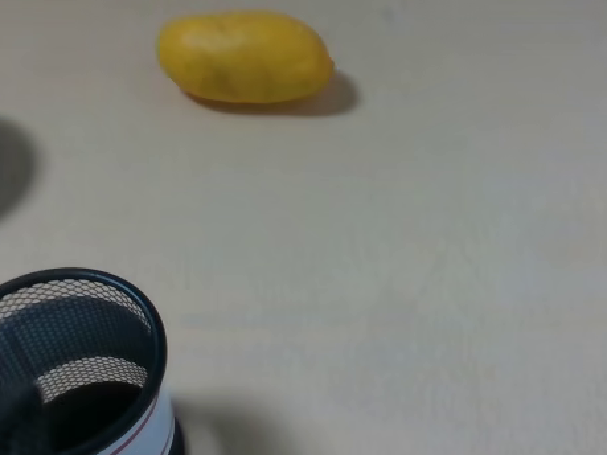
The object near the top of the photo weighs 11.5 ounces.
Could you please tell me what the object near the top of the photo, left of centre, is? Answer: It is a smooth, yellow, oblong object that looks like a mango or a similar fruit.
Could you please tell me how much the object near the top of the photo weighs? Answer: It weighs 11.5 ounces.
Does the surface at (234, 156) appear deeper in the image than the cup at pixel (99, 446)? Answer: yes
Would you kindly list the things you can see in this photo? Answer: I can see a yellow, oblong, fruit-like object and a round, black-rimmed mesh holder on a pale surface, with a dark patch at the left edge.
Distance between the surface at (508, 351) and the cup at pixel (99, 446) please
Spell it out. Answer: twenty-three centimetres
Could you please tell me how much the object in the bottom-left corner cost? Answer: I'm sorry, but I can't tell what it cost from the photo.
